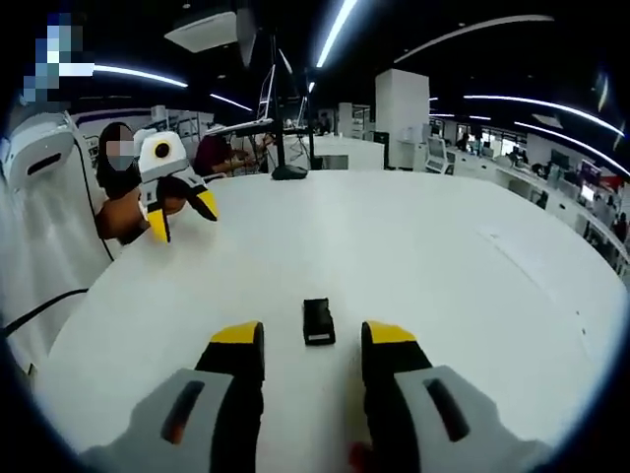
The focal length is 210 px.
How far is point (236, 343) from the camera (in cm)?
8.3
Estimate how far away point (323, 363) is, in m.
0.116
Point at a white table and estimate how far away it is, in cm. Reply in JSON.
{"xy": [453, 256], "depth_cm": 20.9}
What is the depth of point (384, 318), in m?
0.145
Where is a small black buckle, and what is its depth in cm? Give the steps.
Location: (317, 321)
Opposite edges: (303, 321), (333, 321)
Span in pixels = 333 - 303 = 30 px
Actual span: about 2.1 cm
Depth = focal length * actual span / span in pixels = 210 * 2.1 / 30 = 14.7 cm
